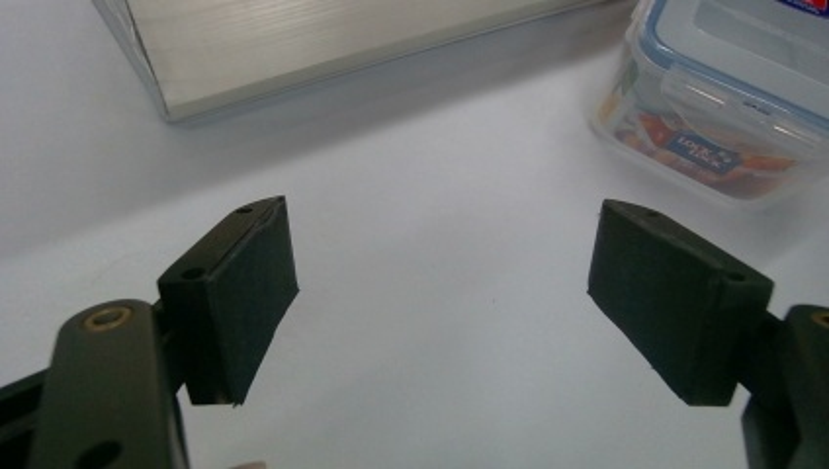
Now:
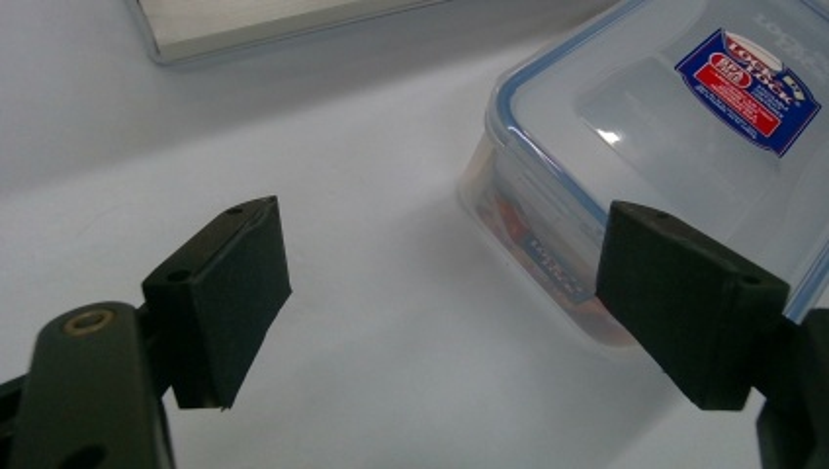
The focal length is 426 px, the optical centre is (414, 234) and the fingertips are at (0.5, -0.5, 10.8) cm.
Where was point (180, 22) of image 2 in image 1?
[189, 85]
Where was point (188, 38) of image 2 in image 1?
[195, 98]
